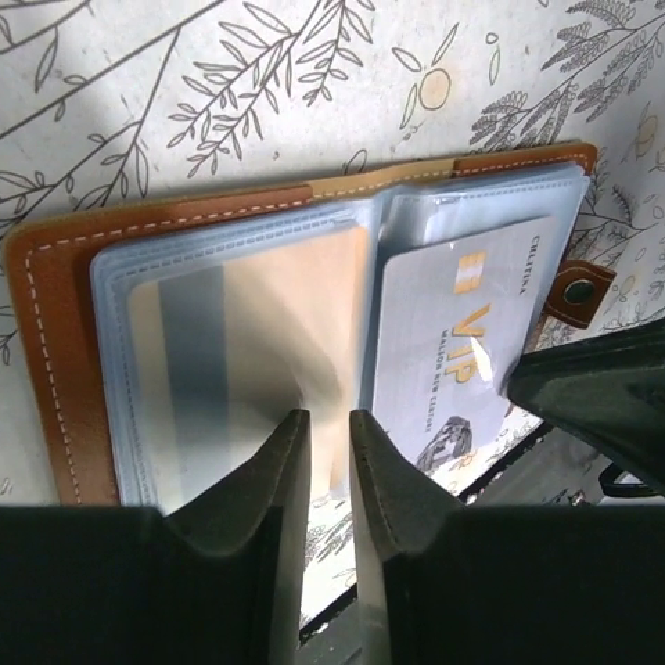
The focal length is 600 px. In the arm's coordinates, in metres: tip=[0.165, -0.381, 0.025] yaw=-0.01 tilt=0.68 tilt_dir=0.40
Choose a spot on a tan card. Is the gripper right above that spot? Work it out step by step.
Tan card: pixel (263, 333)
Where the gripper would land: (320, 404)
Gap right in the image ≈ -0.014 m
Gap up in the image ≈ 0.029 m
Image right, in the arm's axes = (cos(yaw), sin(yaw)) = (cos(-0.01), sin(-0.01)) = (1.000, -0.010)
Image up, in the arm's axes = (-sin(yaw), cos(yaw)) = (0.010, 1.000)
Move = gap right * image right + gap up * image up = -0.014 * (1.000, -0.010) + 0.029 * (0.010, 1.000) = (-0.014, 0.029) m
New position = tip + move = (0.165, -0.381) + (-0.014, 0.029) = (0.151, -0.352) m
Distance to move = sqrt((-0.014)^2 + 0.029^2) = 0.032 m
Lined up (within 0.02 m)? 0.032 >= 0.02, so no
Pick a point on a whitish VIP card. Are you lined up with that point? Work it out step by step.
Whitish VIP card: pixel (457, 347)
Where the gripper would land: (320, 404)
Gap right in the image ≈ 0.044 m
Gap up in the image ≈ 0.002 m
Image right, in the arm's axes = (cos(yaw), sin(yaw)) = (cos(-0.01), sin(-0.01)) = (1.000, -0.010)
Image up, in the arm's axes = (-sin(yaw), cos(yaw)) = (0.010, 1.000)
Move = gap right * image right + gap up * image up = 0.044 * (1.000, -0.010) + 0.002 * (0.010, 1.000) = (0.044, 0.002) m
New position = tip + move = (0.165, -0.381) + (0.044, 0.002) = (0.209, -0.379) m
Distance to move = sqrt(0.044^2 + 0.002^2) = 0.044 m
Lined up (within 0.02 m)? 0.044 >= 0.02, so no
